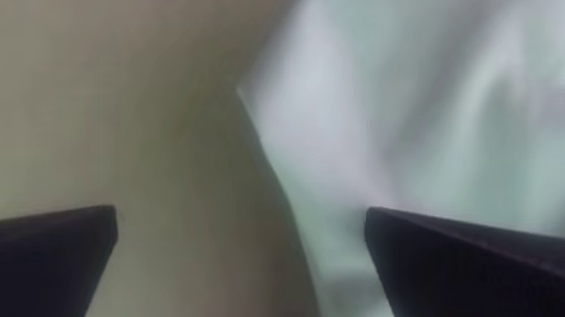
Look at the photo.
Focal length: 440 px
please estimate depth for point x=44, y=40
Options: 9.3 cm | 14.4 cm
14.4 cm
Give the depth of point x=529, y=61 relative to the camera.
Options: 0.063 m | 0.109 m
0.109 m
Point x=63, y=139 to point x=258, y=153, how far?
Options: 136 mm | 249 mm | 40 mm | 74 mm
74 mm
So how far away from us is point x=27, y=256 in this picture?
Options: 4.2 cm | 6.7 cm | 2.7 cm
6.7 cm
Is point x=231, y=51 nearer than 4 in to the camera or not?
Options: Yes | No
No
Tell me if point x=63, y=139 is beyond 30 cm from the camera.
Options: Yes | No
No
